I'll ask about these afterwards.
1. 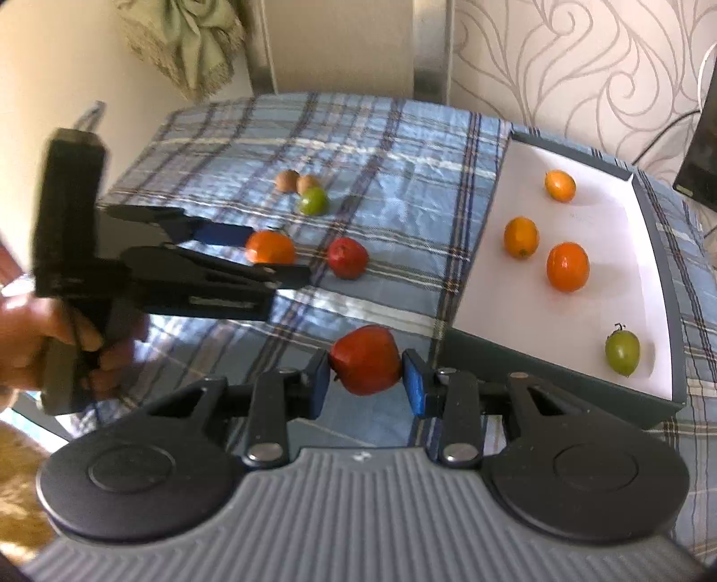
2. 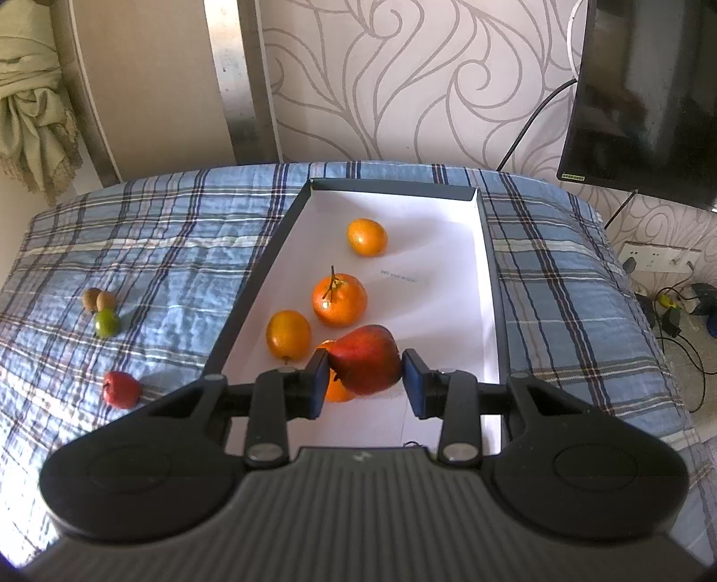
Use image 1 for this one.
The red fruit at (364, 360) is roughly 0.026 metres across.
